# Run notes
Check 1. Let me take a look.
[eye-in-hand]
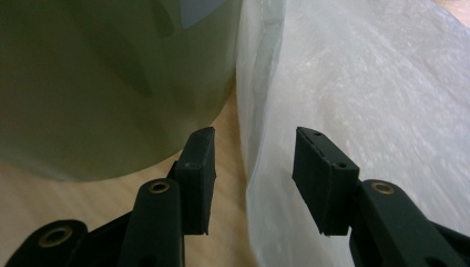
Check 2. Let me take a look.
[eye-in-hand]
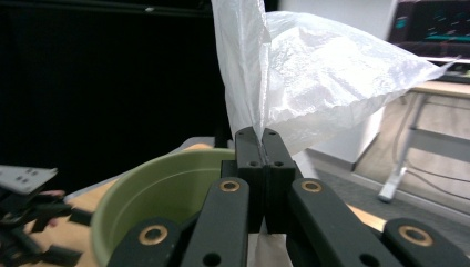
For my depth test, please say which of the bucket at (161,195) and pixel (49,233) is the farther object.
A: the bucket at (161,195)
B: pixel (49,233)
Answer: B: pixel (49,233)
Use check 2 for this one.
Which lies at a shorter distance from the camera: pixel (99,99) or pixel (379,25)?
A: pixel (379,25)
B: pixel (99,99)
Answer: B: pixel (99,99)
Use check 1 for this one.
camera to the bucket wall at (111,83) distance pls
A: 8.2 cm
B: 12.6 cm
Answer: A: 8.2 cm
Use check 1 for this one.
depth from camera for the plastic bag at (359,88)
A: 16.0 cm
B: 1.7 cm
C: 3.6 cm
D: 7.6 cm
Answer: A: 16.0 cm
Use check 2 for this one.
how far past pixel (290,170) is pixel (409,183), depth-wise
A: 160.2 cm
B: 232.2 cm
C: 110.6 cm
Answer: A: 160.2 cm
